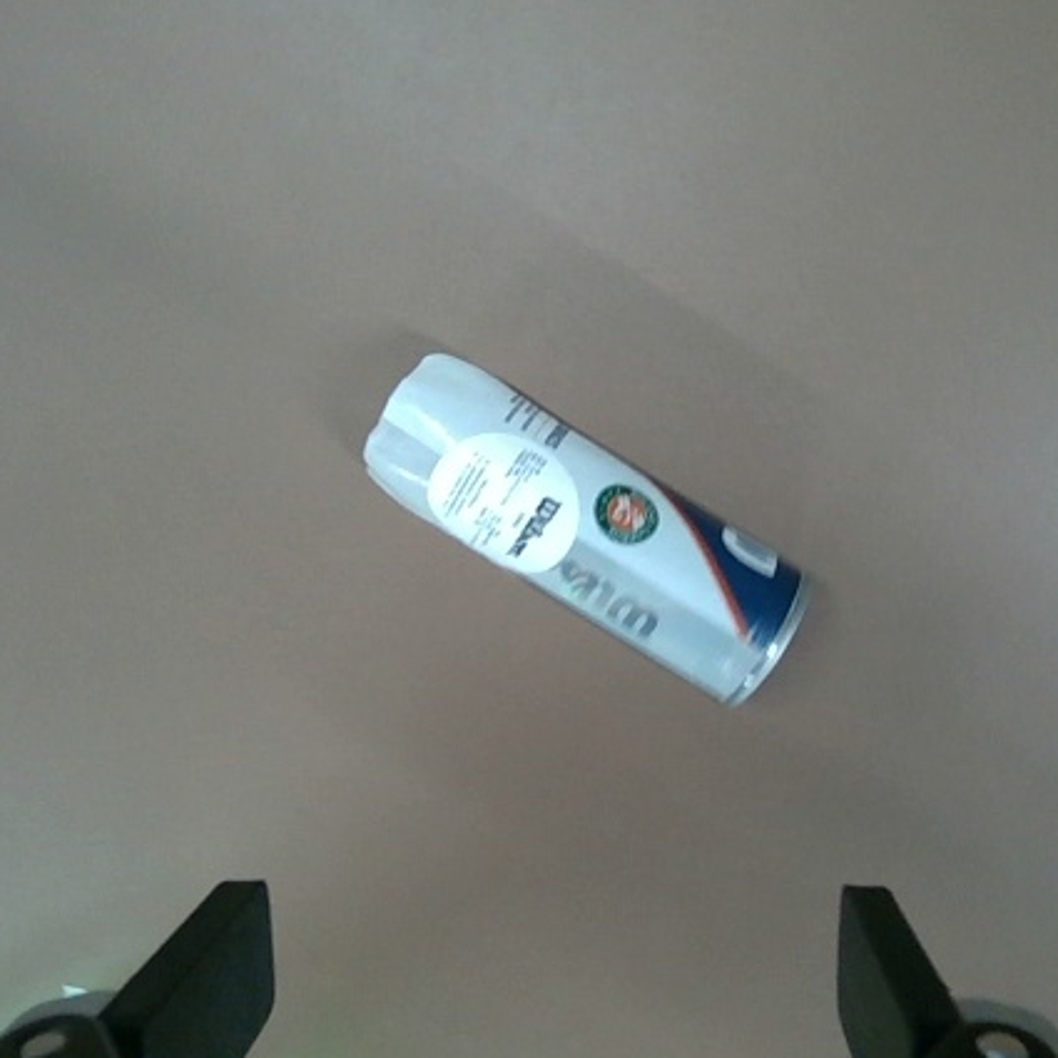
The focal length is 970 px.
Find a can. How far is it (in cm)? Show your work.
Pixel: (466, 451)
Edge pixels: (387, 403), (785, 648)
Size in pixels = sqrt((785 - 387)**2 + (648 - 403)**2) = 467 px
Physical size ~ 21.2 cm
Distance from the camera = focal length * physical size / size in pixels = 970 * 21.2 / 467 = 44.0 cm
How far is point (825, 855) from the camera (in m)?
0.55
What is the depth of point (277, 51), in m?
0.45
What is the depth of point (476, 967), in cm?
58.7
